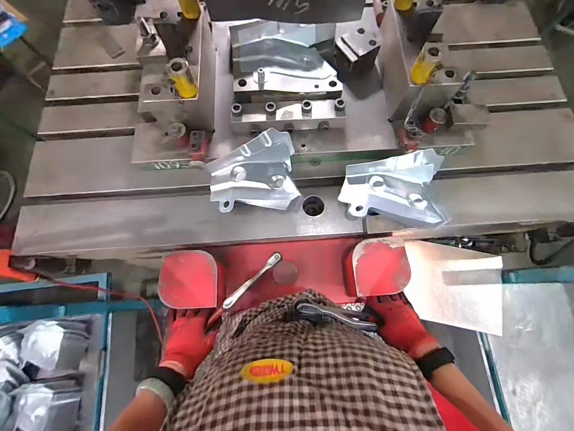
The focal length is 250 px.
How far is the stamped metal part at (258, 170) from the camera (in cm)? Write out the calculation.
Opposite edges: (205, 167), (291, 167)
Physical size ≈ 19.3 cm
Size in the image = 291 - 205 = 86 px
Distance = focal length * physical size / size in the image = 250 * 19.3 / 86 = 56.1 cm
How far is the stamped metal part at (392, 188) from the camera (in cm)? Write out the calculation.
Opposite edges: (337, 198), (431, 198)
Physical size ≈ 20.4 cm
Size in the image = 431 - 337 = 94 px
Distance = focal length * physical size / size in the image = 250 * 20.4 / 94 = 54.3 cm
